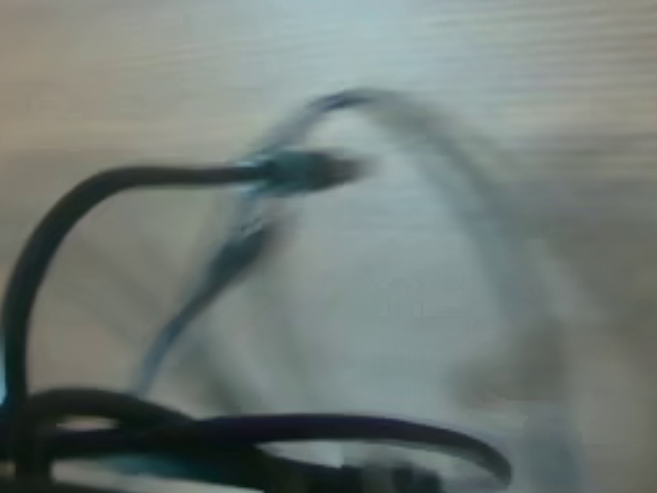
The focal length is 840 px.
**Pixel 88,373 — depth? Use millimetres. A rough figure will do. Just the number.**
301

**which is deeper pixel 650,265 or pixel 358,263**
pixel 358,263

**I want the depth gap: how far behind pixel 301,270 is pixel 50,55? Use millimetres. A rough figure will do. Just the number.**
51

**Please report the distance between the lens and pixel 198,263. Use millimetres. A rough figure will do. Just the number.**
262

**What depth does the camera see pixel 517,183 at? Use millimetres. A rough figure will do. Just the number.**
199

